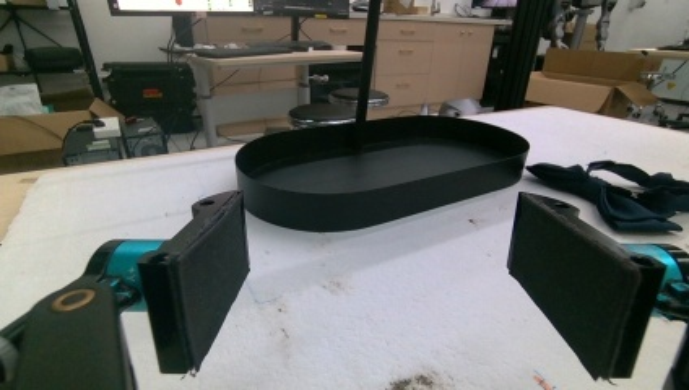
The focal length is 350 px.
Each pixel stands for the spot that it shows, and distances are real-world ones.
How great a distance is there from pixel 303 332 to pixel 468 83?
3.150m

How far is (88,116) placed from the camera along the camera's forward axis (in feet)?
6.689

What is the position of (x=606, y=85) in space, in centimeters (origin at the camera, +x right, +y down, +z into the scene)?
(121.1, -50.8, 161.6)

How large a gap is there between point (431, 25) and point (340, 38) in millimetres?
673

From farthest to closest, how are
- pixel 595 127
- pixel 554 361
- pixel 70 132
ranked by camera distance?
1. pixel 70 132
2. pixel 595 127
3. pixel 554 361

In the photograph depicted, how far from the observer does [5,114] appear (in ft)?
6.412

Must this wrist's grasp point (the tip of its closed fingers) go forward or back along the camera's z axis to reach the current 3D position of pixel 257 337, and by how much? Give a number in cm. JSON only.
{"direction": "forward", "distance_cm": 5.7}

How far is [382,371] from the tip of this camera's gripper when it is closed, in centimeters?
8.2

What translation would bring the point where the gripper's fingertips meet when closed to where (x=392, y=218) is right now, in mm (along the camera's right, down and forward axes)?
(27, 10, 158)

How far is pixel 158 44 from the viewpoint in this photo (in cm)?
273.0

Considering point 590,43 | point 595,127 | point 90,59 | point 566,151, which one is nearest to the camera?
point 566,151

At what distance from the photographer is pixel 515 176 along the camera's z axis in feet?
1.086

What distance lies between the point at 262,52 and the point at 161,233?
1.441 metres

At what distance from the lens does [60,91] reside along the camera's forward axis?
2.336m

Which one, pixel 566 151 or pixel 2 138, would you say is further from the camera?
pixel 2 138

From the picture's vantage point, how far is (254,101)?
1.958 metres

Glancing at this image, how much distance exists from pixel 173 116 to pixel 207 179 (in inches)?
100.67

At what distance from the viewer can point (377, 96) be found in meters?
1.807

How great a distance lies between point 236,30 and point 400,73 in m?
1.186

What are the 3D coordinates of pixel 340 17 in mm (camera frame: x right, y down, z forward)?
(-25, -997, 1965)

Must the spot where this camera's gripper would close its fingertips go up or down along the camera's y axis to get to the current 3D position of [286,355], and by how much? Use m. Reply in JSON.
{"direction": "down", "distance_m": 0.066}

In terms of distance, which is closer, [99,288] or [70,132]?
[99,288]

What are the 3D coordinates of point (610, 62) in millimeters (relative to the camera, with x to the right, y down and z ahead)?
(1286, -644, 1695)

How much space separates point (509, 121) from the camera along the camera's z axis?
0.584 m

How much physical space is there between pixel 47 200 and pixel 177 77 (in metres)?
2.479

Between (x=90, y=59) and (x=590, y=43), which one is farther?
(x=590, y=43)

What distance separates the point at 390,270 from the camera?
0.721 ft
